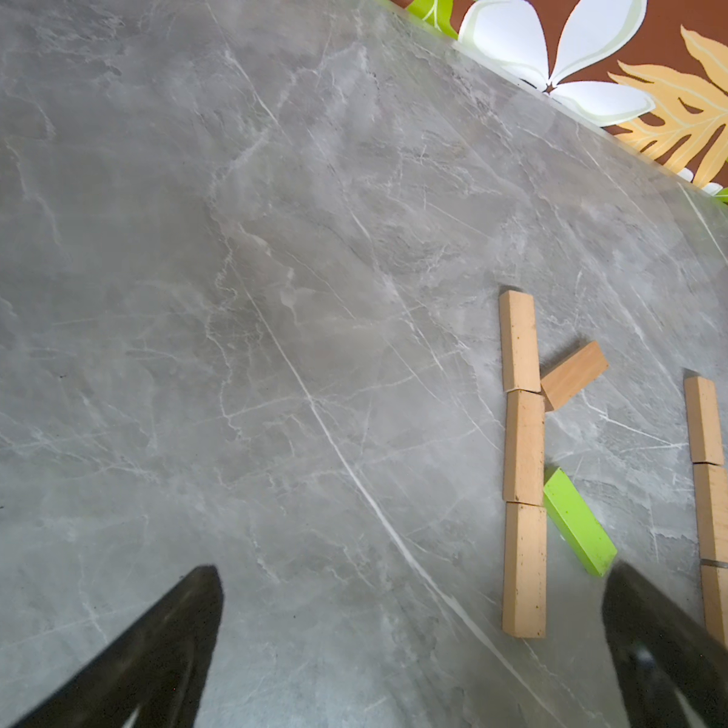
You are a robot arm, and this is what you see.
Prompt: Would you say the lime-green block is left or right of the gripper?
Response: Right

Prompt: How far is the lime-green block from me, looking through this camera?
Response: 29.8 centimeters

